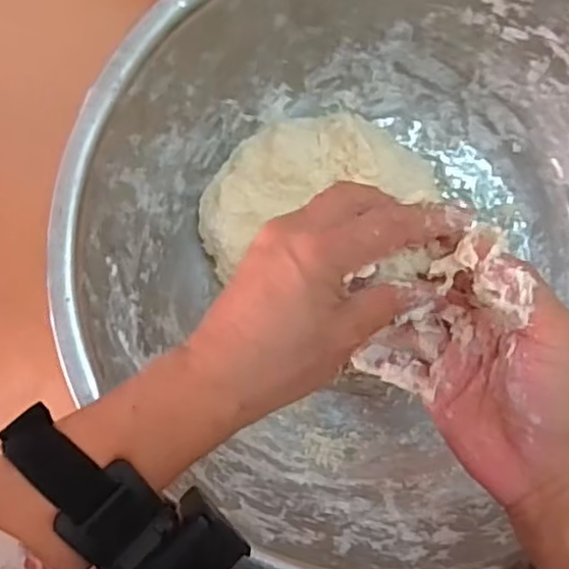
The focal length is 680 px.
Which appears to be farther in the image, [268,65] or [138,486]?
[268,65]

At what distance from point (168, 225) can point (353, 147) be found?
0.402 feet

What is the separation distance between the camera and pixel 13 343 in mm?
471

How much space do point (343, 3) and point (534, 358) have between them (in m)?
0.237

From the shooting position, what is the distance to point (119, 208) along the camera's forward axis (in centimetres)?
39.1

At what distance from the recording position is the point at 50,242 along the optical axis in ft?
1.160

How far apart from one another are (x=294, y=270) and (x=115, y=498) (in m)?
0.113

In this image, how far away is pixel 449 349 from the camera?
31.7 centimetres

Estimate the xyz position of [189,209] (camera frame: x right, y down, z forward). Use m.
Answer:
(-0.061, -0.045, 0.442)

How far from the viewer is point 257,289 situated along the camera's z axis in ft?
0.929

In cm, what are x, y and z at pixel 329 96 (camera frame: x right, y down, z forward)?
(2.9, -11.5, 44.6)

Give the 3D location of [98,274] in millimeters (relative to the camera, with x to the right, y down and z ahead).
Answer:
(-102, -3, 375)

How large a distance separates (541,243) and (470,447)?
19.6 centimetres

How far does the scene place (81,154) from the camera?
357 mm

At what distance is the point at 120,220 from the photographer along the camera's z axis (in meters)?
0.395

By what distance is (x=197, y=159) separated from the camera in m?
0.436

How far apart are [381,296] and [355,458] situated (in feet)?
0.571

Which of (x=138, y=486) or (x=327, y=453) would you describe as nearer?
(x=138, y=486)

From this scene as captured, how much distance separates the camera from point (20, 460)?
0.837 feet

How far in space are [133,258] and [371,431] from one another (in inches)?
7.46
